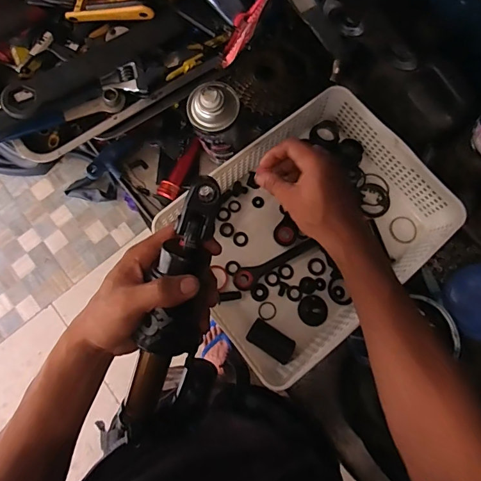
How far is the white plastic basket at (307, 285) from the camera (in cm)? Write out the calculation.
Edges: (211, 317), (400, 138)
True size ≈ 34.7 cm
Apparent size = √((400 − 211)² + (317 − 138)²) = 260 px
Focal length ≈ 400 px
Depth = focal length × true size / apparent size = 400 × 34.7 / 260 = 53.4 cm
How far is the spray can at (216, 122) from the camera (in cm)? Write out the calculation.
Edges: (216, 81), (216, 162)
True size ≈ 10.5 cm
Apparent size = 162 − 81 = 81 px
Depth = focal length × true size / apparent size = 400 × 10.5 / 81 = 51.9 cm
